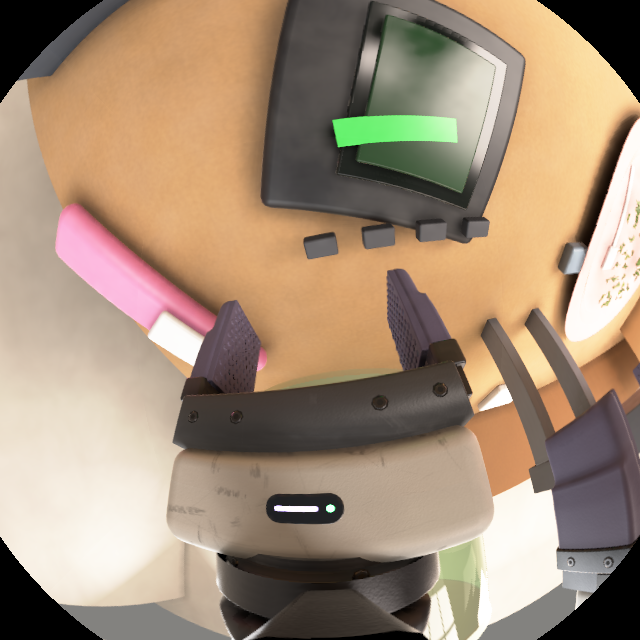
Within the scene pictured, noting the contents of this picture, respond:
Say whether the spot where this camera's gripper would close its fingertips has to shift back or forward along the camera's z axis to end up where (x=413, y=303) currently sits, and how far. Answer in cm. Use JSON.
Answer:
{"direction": "back", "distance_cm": 3.9}

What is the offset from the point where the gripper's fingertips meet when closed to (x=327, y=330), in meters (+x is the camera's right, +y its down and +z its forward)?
(0.012, 0.019, 0.170)

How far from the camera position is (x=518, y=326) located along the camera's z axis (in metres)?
0.317

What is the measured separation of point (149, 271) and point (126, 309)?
0.062m

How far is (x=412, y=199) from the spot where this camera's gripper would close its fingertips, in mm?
120

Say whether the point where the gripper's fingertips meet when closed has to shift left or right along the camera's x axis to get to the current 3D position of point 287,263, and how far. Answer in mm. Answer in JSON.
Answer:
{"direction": "left", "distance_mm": 31}

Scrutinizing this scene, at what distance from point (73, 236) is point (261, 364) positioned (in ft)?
0.939

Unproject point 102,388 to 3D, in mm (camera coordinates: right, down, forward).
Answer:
(-979, 308, 690)

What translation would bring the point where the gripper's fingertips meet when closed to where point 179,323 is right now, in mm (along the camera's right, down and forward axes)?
(-150, 9, 90)

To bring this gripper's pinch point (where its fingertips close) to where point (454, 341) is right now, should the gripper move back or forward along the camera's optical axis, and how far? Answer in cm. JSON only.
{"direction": "back", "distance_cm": 5.8}

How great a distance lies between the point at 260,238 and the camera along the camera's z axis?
8.19 inches

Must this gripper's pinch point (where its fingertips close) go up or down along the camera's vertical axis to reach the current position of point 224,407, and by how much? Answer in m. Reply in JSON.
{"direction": "down", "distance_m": 0.034}

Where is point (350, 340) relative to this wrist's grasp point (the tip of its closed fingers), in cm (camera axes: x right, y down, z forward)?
(4.4, 3.4, 18.6)

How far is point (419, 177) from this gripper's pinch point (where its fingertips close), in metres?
0.123

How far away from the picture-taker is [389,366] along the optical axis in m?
0.368

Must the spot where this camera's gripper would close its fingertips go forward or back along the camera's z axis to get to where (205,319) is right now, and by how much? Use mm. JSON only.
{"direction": "forward", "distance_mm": 114}

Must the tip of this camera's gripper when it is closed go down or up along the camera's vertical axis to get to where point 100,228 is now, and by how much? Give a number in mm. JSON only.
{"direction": "up", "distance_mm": 93}

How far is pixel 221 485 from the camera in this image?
4.8 cm

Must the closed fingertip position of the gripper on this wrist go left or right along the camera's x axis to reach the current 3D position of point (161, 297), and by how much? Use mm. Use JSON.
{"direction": "left", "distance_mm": 168}
